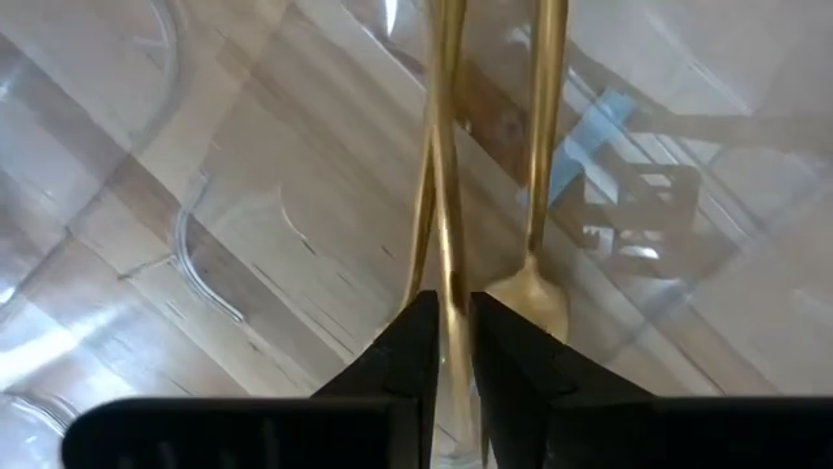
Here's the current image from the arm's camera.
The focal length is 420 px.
<question>If I wanted my jaws lined up with the slim gold utensil at (525, 292), how far would I slide sideways? Use a full sentence.</question>
<answer>The lateral offset of the slim gold utensil at (525, 292) from the gripper fingertips is 2.2 cm to the right.</answer>
<question>What advance is still needed to bring the fingertips level with the slim gold utensil at (525, 292)? Use a full sentence.</question>
<answer>The fingertips would draw even with the slim gold utensil at (525, 292) after a forward move of 2.0 cm.</answer>
